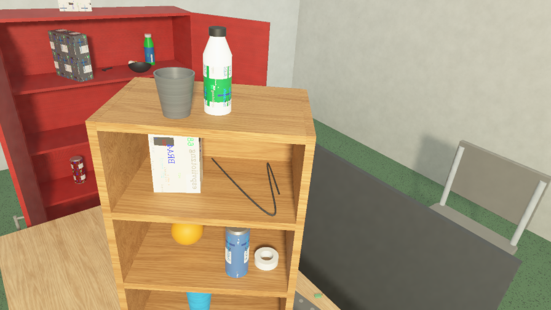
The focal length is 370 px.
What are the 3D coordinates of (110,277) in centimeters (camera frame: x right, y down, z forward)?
(-47.7, 35.4, 108.3)

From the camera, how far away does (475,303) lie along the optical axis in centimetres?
108.2

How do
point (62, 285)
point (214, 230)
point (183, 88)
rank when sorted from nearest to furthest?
point (183, 88), point (214, 230), point (62, 285)

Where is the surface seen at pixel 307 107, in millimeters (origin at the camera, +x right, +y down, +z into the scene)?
(64, -96, 755)

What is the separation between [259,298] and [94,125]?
65.7cm

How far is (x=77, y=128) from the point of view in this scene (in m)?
1.79

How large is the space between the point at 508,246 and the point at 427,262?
90.4 centimetres

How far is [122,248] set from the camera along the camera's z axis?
31.21 inches

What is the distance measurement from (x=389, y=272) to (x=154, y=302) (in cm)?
79.3

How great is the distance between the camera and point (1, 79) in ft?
4.21

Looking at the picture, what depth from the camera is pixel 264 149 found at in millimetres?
927

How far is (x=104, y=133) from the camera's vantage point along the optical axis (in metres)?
0.67

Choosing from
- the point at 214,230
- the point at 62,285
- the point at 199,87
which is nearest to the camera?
the point at 199,87

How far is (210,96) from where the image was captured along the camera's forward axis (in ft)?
2.21

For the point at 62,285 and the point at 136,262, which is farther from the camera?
the point at 62,285

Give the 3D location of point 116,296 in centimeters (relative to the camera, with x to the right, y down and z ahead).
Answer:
(-43.7, 38.8, 102.7)

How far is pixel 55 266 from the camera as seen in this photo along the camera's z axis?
110.2 cm

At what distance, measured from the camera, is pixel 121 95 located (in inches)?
29.08

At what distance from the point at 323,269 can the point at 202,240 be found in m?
0.83

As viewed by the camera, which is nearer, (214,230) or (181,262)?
(181,262)

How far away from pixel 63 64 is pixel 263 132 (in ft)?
4.41

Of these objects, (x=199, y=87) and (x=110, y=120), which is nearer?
(x=110, y=120)

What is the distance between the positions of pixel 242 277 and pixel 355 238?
67.7 cm
